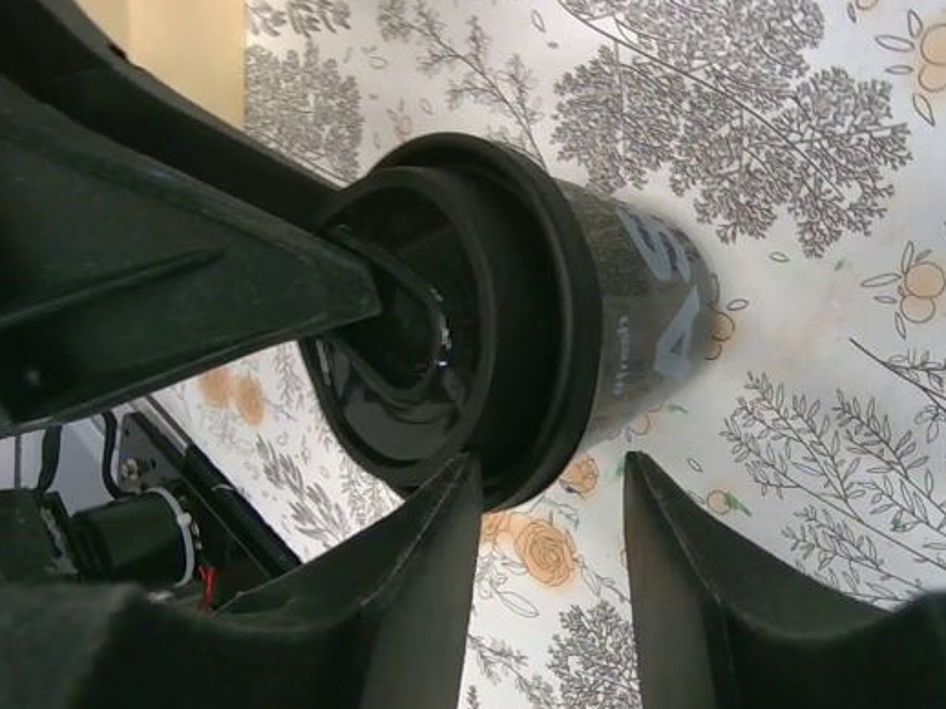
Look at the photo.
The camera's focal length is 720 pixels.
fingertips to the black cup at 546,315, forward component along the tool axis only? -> 2.2 centimetres
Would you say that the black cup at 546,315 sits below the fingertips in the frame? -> No
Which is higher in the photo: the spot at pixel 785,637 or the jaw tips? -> The jaw tips
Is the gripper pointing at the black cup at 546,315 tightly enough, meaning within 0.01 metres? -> No
